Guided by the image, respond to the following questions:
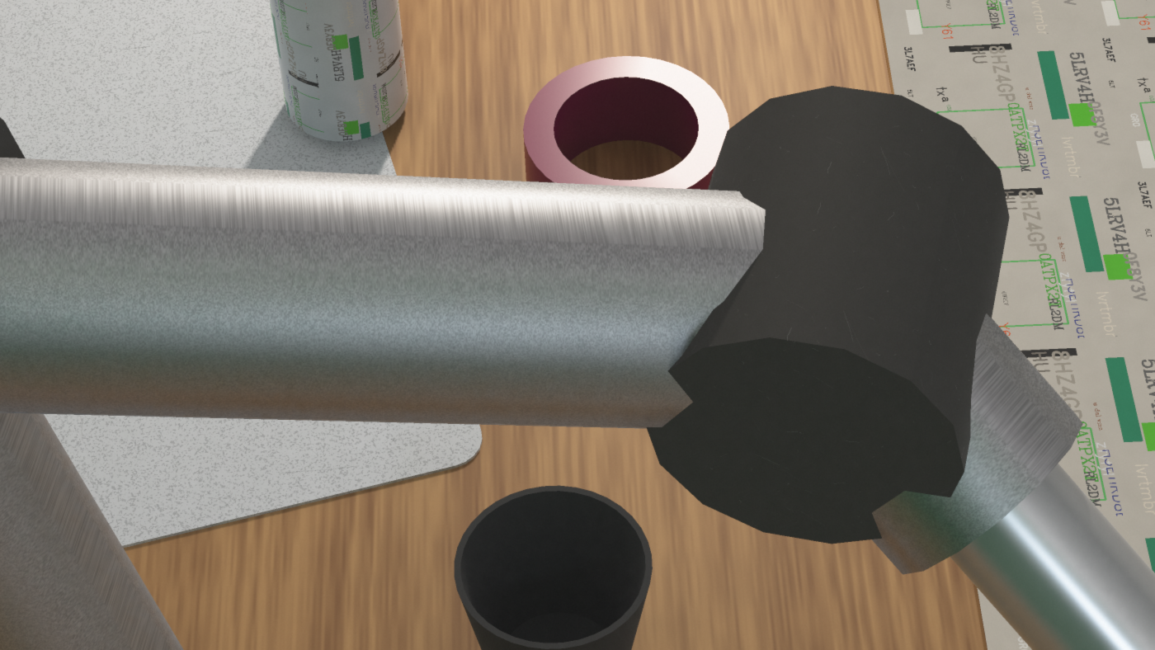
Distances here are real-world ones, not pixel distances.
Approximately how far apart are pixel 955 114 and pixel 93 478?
136.6 cm

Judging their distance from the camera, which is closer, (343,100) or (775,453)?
(775,453)

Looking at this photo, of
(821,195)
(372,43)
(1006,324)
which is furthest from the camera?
(1006,324)

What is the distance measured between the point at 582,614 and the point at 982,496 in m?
0.505

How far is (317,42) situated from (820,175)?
666mm

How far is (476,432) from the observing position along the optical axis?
50.33 inches

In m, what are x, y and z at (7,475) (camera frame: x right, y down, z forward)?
(-0.158, 0.042, 0.718)

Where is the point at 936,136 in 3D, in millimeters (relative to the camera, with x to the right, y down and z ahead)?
(103, -54, 740)

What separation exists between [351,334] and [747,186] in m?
0.126

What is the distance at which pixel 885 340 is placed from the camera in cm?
69.0

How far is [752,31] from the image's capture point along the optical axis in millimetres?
1462

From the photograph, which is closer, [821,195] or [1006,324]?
[821,195]

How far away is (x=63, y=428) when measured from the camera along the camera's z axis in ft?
4.222

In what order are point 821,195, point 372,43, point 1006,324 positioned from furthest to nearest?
1. point 1006,324
2. point 372,43
3. point 821,195

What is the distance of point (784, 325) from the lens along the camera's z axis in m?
0.688

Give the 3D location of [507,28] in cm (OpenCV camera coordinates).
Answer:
(-4.0, -16.9, 146.9)

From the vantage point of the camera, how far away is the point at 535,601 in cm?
119.8

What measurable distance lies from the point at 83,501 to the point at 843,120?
0.248m

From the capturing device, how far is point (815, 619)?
1.204 meters

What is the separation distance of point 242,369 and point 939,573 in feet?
1.985

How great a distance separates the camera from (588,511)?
1.158 metres

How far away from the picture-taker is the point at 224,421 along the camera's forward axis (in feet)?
4.223
